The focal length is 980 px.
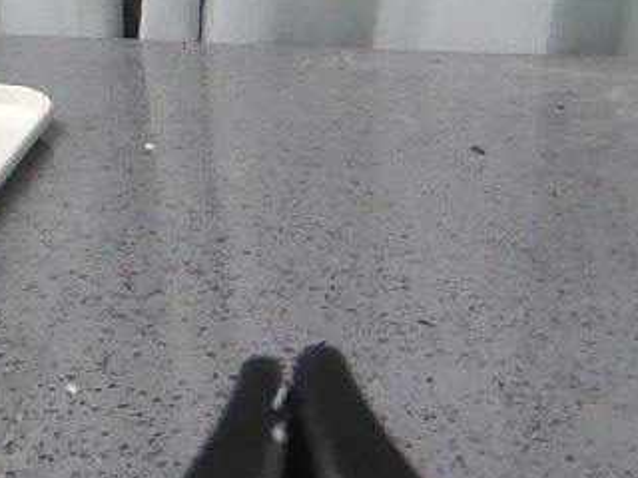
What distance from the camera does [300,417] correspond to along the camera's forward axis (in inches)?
3.81

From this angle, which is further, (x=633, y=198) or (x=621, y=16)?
(x=621, y=16)

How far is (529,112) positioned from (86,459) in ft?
1.155

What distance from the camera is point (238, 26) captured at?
25.38 inches

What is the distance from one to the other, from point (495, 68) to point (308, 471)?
558 mm

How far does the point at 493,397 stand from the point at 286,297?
82 mm

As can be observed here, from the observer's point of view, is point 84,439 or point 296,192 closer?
point 84,439

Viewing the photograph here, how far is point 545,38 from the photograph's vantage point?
653 millimetres

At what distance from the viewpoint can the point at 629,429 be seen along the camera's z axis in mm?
284

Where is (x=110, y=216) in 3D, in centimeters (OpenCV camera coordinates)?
(-8.4, -0.9, 39.4)

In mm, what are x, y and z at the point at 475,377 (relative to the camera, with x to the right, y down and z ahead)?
(47, 41, 303)

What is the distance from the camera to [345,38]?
2.192 feet

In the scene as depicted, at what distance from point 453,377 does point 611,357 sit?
2.10 inches

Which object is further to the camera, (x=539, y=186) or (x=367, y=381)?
(x=539, y=186)

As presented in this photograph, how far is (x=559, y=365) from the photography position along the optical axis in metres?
0.312

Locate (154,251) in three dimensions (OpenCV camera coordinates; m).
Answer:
(-0.062, 0.005, 0.367)

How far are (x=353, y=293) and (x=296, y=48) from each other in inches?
13.03

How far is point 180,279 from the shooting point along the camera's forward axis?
0.349 metres

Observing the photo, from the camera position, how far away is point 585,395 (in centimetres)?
29.8

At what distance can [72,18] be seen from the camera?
2.107 feet

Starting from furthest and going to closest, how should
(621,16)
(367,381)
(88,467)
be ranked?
(621,16), (367,381), (88,467)

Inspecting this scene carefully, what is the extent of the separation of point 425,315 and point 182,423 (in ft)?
0.320

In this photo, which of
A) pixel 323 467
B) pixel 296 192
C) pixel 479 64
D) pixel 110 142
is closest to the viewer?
pixel 323 467
